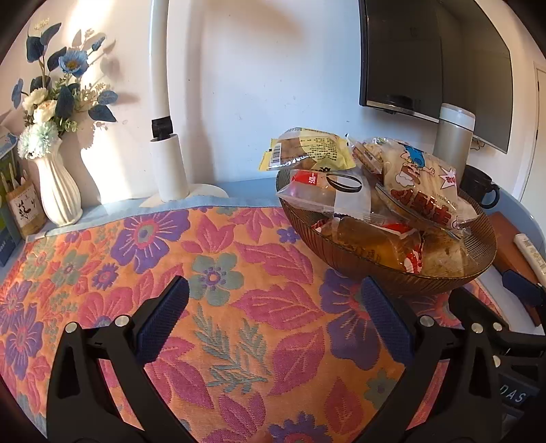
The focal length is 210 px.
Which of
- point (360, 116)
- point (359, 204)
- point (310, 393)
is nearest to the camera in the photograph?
point (310, 393)

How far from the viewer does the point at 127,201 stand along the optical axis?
0.342 metres

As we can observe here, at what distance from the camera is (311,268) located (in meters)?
0.203

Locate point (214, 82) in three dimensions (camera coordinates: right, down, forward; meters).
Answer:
(-0.098, -0.227, 0.287)

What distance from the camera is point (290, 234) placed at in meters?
0.247

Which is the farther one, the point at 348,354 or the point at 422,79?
the point at 422,79

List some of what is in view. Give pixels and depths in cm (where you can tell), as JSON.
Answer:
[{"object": "ribbed brown glass bowl", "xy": [351, 262]}, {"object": "yellow packet", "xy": [307, 148], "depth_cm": 19.4}, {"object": "cartoon-printed cracker bag", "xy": [423, 184], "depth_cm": 12.5}]

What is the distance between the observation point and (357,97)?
0.353 metres

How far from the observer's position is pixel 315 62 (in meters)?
0.301

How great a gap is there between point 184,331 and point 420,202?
203mm

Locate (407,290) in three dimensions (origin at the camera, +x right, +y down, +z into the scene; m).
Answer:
(0.089, 0.048, 0.113)

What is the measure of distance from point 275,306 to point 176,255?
11.8cm

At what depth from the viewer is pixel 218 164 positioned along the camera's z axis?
1.212 feet

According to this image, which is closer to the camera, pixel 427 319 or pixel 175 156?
pixel 427 319

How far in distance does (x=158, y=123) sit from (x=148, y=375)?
0.292 meters

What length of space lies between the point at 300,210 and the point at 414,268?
10.1 cm

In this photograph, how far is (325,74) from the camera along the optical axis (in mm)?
317

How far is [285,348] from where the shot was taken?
134mm
